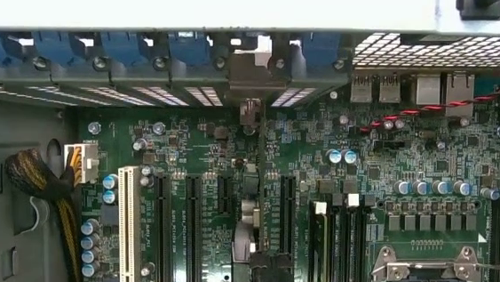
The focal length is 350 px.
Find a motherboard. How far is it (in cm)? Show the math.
Pixel: (380, 212)
Edge pixels: (82, 204), (491, 213)
Size in the image = √((491 - 82)² + (213 - 204)²) = 409 px
Actual size ≈ 27.3 cm
Distance = focal length × actual size / size in the image = 350 × 27.3 / 409 = 23.4 cm
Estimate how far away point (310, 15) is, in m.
0.079
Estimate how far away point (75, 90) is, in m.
0.138
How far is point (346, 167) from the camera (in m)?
0.231
